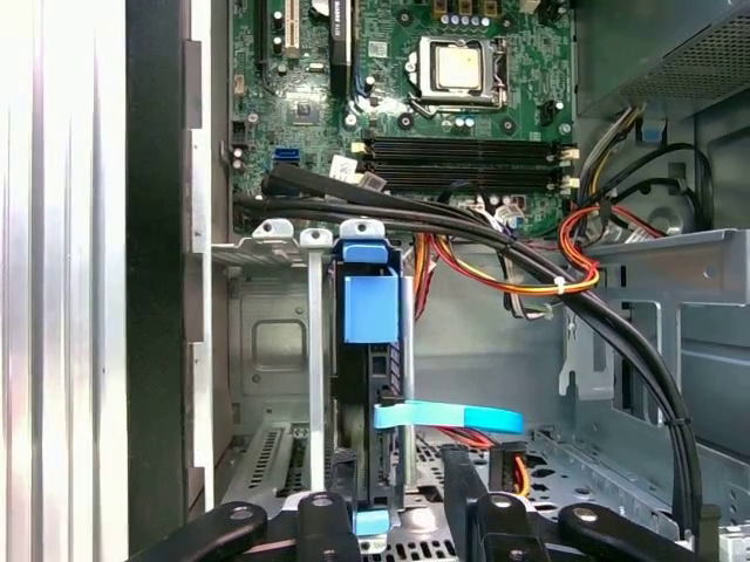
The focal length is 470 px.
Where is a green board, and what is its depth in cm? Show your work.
Pixel: (316, 131)
Endpoints: (233, 96), (571, 96)
Size in pixels = 571 − 233 = 338 px
True size ≈ 24.2 cm
Distance = focal length × true size / size in pixels = 470 × 24.2 / 338 = 33.7 cm
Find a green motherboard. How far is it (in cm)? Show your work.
Pixel: (287, 108)
Endpoints: (232, 98), (571, 98)
Size in pixels = 571 − 232 = 339 px
True size ≈ 24.3 cm
Distance = focal length × true size / size in pixels = 470 × 24.3 / 339 = 33.7 cm
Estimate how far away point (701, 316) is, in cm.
28.0
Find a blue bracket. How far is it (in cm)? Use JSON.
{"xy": [415, 412], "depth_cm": 17.4}
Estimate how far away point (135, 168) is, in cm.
15.6
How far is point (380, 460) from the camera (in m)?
0.187
